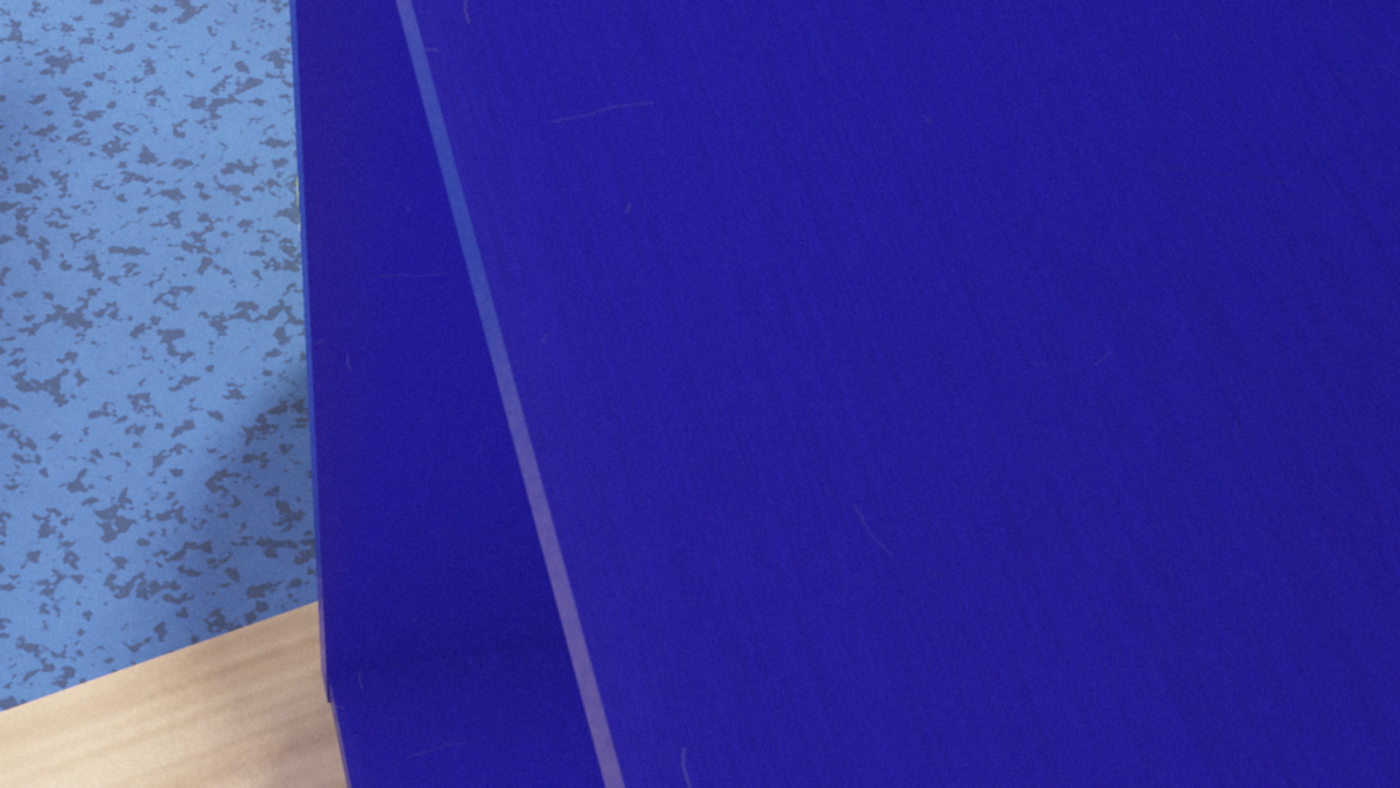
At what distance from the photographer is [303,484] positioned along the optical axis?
0.583 meters

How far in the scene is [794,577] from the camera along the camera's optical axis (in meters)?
0.263

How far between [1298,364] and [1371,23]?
0.170 feet

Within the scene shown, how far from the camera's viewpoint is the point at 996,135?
11.98 inches

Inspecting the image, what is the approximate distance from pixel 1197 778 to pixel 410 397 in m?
0.260

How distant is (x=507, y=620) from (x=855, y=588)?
28.2 centimetres

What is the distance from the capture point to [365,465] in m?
0.503

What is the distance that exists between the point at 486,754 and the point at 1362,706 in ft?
0.950

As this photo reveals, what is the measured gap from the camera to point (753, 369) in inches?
11.03

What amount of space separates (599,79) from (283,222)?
13.14 inches

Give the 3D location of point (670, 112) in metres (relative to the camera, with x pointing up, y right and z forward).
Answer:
(0.027, -0.003, 0.304)

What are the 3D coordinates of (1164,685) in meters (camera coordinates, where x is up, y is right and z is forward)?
(-0.024, 0.038, 0.258)

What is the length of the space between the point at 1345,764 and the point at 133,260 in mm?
408

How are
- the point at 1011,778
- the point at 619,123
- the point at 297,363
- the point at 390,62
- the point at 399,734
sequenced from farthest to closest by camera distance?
the point at 297,363 → the point at 399,734 → the point at 390,62 → the point at 619,123 → the point at 1011,778

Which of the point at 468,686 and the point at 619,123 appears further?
the point at 468,686

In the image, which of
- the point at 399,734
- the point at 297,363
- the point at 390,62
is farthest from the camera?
the point at 297,363

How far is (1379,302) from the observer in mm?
291

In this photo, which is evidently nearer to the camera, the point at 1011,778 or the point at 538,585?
the point at 1011,778

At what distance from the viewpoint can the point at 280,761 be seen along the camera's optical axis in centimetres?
53.6

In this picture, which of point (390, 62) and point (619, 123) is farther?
point (390, 62)

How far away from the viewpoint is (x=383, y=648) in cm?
53.8

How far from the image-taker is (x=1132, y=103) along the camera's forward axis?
1.013ft

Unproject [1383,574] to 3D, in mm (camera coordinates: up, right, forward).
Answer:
(-16, 59, 267)
